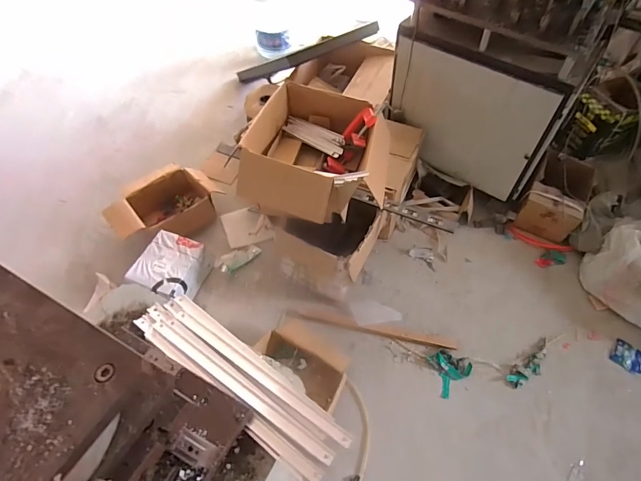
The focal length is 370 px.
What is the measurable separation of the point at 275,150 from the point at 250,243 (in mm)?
621

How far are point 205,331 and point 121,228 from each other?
4.022 feet

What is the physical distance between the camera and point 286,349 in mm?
1451

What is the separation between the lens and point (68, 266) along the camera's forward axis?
177.2 centimetres

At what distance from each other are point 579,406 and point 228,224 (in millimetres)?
1698

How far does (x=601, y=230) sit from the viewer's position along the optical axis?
1.576 meters

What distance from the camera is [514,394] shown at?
1.347m

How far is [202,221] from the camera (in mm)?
1845

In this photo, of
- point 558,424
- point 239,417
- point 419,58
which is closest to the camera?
point 239,417

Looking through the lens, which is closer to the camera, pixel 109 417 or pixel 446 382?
pixel 109 417

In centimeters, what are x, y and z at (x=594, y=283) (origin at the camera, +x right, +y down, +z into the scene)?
(124.8, 19.5, 155.1)

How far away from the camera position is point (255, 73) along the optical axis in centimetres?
235.6

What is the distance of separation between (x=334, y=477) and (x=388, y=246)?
986 mm

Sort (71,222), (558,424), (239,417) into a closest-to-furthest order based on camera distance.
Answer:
(239,417), (558,424), (71,222)

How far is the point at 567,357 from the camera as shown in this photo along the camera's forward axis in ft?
4.644

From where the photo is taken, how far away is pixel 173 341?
1.978 feet

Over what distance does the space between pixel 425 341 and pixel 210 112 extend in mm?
1921

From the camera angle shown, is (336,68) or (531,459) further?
(336,68)

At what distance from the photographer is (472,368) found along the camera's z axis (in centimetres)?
140.7

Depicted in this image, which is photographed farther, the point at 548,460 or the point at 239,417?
the point at 548,460

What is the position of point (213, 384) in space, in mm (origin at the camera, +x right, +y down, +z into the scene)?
(-153, 210, 544)

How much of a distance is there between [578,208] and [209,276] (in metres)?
1.690

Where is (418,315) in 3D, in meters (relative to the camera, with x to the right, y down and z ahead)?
(0.430, 0.328, 1.561)
